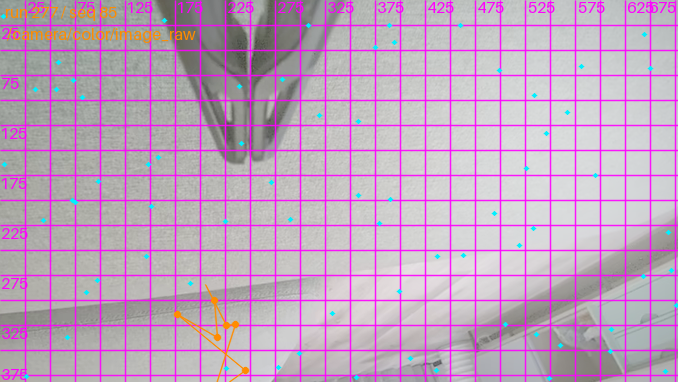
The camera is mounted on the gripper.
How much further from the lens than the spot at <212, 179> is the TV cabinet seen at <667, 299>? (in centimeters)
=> 177.3 cm more distance.
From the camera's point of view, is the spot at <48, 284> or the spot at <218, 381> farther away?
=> The spot at <218, 381>, it's more distant.
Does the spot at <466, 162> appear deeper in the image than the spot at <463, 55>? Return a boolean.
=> true
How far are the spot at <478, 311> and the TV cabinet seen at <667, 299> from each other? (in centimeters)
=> It comes to 86.2 cm.
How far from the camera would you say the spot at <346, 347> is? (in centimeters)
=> 269.5 cm.
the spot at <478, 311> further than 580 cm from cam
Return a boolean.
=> false
